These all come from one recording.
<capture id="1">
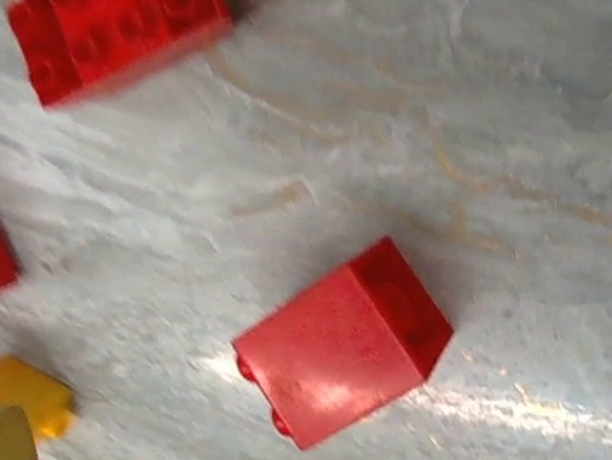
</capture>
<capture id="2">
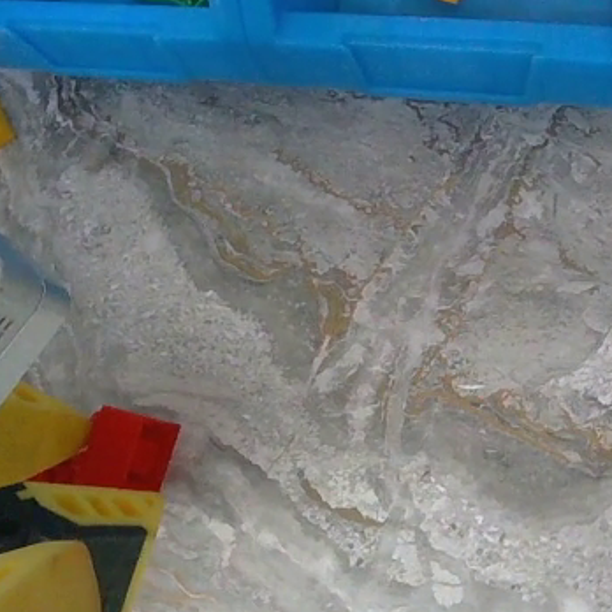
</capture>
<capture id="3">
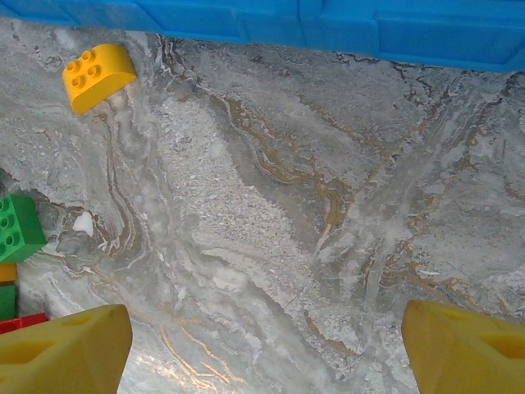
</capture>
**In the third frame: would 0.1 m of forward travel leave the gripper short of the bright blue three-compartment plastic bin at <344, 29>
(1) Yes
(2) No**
1

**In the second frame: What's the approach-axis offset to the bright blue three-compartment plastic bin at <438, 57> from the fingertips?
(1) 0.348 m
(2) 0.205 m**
2

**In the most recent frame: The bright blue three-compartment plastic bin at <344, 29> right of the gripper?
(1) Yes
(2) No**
1

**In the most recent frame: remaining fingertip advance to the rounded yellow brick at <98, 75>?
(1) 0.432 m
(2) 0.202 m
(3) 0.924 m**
2

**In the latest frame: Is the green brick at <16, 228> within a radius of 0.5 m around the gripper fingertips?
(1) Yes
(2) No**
1

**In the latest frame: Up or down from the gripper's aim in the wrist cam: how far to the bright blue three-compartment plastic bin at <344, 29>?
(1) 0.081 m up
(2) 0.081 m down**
1

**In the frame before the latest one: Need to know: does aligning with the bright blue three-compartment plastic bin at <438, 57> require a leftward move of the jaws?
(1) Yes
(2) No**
2

